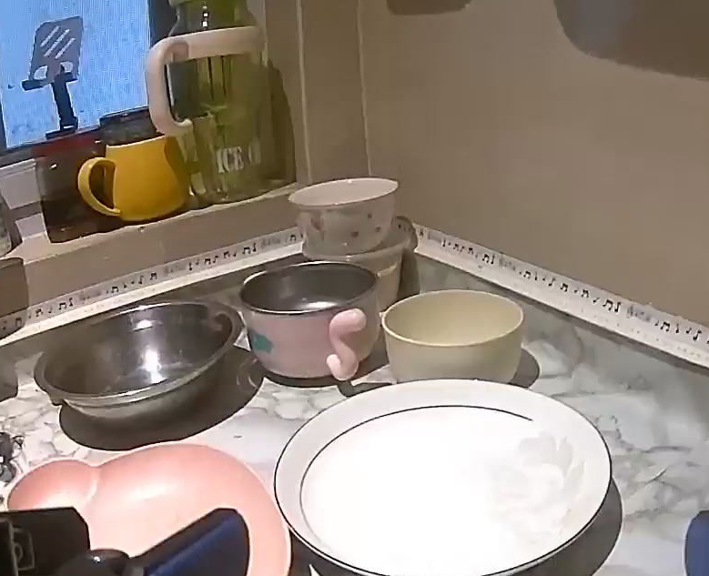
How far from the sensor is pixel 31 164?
686mm

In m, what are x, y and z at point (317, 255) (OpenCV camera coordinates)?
(-0.039, -0.034, 0.702)

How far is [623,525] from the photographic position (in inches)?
14.64

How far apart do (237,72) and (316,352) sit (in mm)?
338

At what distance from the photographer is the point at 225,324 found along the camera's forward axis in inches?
24.00

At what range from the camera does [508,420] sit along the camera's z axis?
464mm

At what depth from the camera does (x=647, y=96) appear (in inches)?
17.47

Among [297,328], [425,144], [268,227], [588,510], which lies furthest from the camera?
[268,227]

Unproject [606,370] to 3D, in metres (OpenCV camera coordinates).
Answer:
(0.207, 0.067, 0.529)

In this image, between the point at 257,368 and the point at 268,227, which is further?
the point at 268,227

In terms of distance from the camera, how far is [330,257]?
69.3 centimetres

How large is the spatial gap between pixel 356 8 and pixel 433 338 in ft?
1.319

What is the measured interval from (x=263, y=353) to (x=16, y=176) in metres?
0.367

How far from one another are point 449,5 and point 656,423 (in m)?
0.426

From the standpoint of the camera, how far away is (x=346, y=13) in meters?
0.737

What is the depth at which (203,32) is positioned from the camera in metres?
0.661

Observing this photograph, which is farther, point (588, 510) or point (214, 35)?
point (214, 35)

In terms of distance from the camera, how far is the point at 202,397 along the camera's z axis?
565mm

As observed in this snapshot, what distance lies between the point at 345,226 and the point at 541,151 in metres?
0.211

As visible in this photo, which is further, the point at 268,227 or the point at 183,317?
the point at 268,227

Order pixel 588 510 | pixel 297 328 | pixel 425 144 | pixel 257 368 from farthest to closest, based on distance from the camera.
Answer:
pixel 425 144
pixel 257 368
pixel 297 328
pixel 588 510

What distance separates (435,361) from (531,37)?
0.282 m

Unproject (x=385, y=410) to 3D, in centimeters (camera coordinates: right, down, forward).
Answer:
(2.2, 8.8, 48.5)
